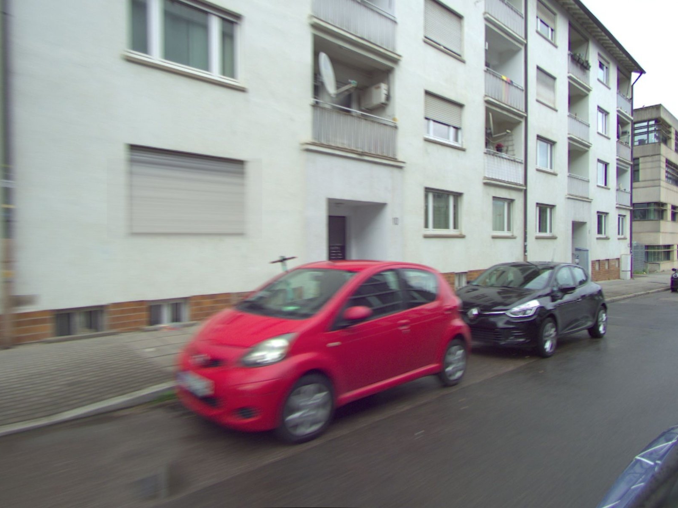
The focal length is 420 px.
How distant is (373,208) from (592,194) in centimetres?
1615

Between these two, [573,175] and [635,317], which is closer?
[635,317]

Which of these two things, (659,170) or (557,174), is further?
(659,170)

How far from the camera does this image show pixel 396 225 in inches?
451

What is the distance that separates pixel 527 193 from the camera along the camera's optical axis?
672 inches

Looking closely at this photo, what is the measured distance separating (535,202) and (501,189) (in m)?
2.93

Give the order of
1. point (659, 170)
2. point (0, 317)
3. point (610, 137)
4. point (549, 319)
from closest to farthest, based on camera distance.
point (0, 317), point (549, 319), point (610, 137), point (659, 170)

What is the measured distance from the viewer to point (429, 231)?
42.0ft

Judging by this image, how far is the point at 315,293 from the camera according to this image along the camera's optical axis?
177 inches

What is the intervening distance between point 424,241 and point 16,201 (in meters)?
9.78

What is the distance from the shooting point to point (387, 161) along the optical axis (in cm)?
1109

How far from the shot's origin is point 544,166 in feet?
60.6

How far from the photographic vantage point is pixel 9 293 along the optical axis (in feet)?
18.0

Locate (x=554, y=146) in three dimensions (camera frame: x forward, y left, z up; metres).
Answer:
(19.43, -9.60, 4.64)

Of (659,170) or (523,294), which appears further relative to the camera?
(659,170)

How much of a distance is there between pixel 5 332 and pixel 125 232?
2106mm

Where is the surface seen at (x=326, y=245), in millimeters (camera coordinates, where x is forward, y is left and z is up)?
(9654, 312, 184)

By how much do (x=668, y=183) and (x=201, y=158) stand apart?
51383 mm

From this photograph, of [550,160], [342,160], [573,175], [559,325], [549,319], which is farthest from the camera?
[573,175]

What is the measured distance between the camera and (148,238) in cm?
692

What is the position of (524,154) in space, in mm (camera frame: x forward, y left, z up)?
(16917, -7223, 3762)

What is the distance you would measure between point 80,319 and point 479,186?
12492 millimetres

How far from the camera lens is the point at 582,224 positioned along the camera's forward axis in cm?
2247
